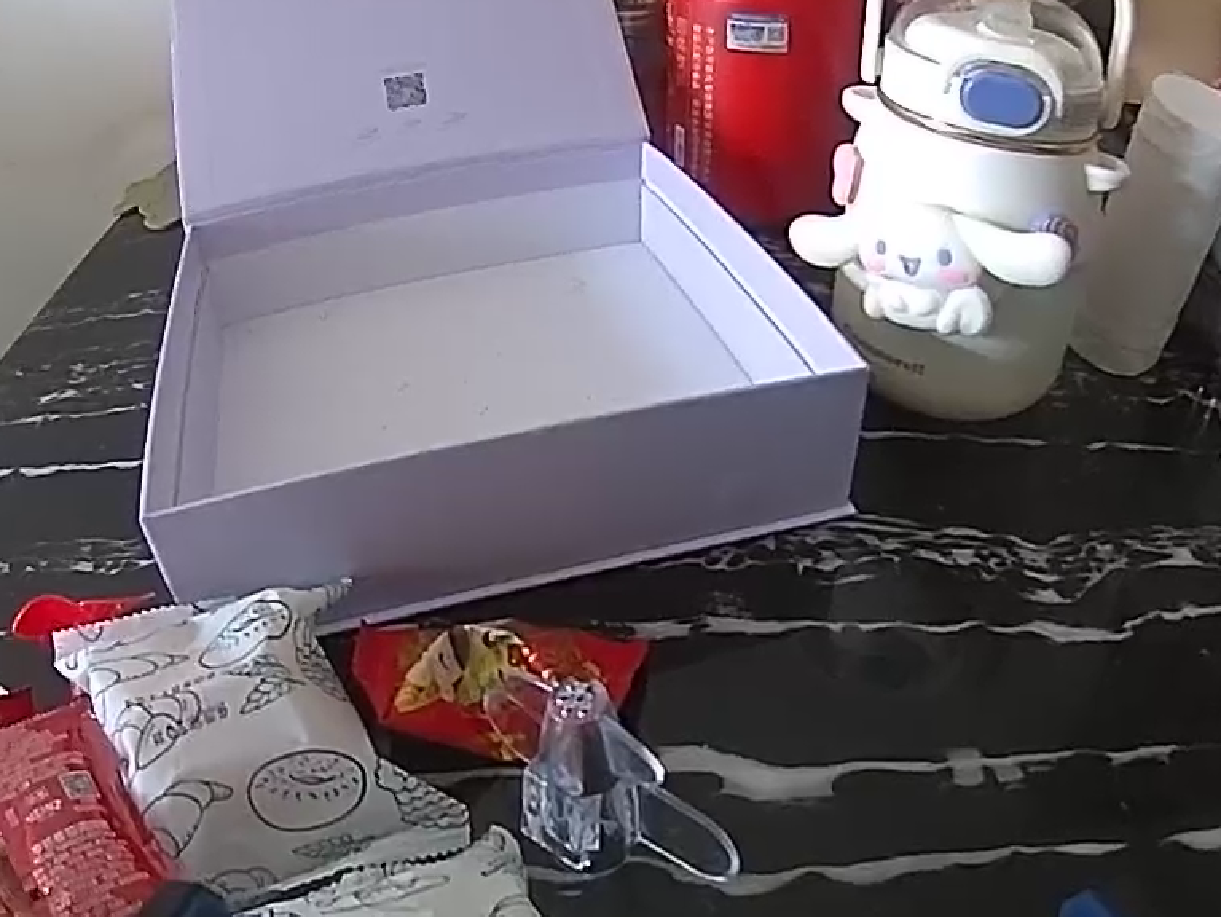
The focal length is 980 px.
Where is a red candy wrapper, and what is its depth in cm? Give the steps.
Pixel: (427, 681)
Edges: (498, 624), (498, 759)
Size in pixels = 759 - 624 = 135 px
Real size ~ 3.6 cm
Distance = focal length * real size / size in pixels = 980 * 3.6 / 135 = 26.1 cm
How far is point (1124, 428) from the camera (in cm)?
37.4
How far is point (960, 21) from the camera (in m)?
0.27
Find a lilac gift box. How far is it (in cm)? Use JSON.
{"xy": [472, 350], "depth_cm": 40.2}
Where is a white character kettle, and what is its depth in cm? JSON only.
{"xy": [968, 192], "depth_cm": 29.1}
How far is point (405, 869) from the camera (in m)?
0.20
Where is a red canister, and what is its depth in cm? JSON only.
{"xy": [764, 5], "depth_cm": 40.2}
